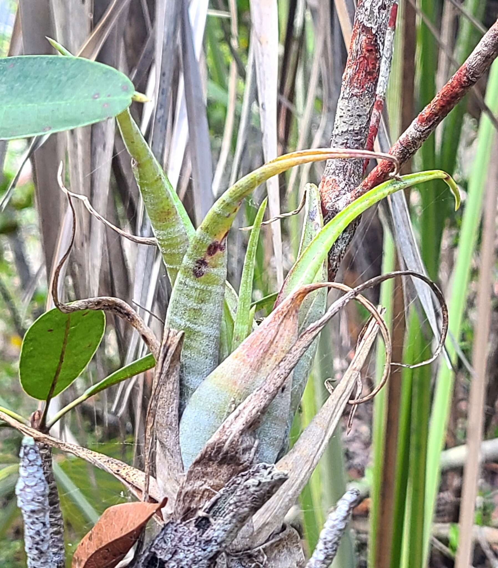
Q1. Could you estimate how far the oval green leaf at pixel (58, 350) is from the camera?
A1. About 37.9 centimetres

